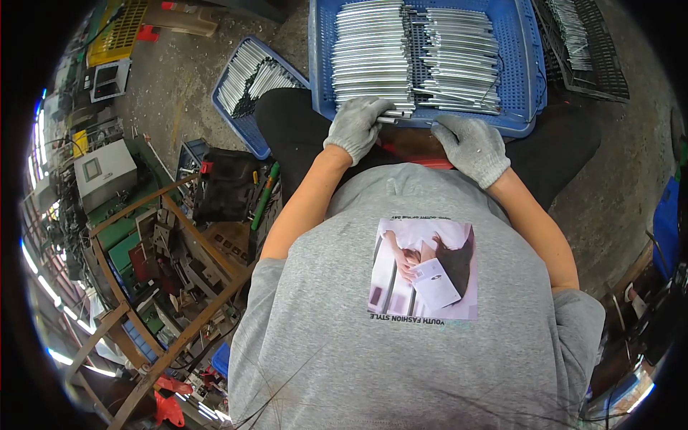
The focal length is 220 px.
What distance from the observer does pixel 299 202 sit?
1.045ft

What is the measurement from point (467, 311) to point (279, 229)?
0.27 metres

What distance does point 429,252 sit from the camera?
0.18 meters

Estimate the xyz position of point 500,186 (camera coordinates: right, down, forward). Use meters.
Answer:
(0.182, -0.036, 0.240)

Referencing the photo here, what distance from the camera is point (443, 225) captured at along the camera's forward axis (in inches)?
8.03

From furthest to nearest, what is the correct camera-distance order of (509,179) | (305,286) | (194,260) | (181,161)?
1. (181,161)
2. (194,260)
3. (509,179)
4. (305,286)

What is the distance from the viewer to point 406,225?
21.2 cm

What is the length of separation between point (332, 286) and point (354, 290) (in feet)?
0.07

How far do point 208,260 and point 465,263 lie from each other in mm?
806

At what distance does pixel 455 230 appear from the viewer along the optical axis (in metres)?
0.20

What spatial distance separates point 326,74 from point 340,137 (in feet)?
0.61

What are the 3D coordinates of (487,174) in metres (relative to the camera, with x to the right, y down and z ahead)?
(0.163, -0.050, 0.244)

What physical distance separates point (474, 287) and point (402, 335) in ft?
0.24

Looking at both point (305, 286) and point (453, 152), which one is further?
point (453, 152)

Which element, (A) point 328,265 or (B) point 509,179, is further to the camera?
(B) point 509,179

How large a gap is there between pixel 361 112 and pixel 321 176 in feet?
0.38

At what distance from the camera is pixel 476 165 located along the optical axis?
24.8 cm

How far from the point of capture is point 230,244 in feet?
2.94

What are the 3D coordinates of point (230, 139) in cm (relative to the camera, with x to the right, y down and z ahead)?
(-64.3, -37.3, 92.0)

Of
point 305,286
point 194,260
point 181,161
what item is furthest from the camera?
point 181,161

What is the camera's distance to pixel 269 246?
313 millimetres

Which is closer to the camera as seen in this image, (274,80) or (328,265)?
(328,265)

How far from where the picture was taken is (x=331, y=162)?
1.070ft
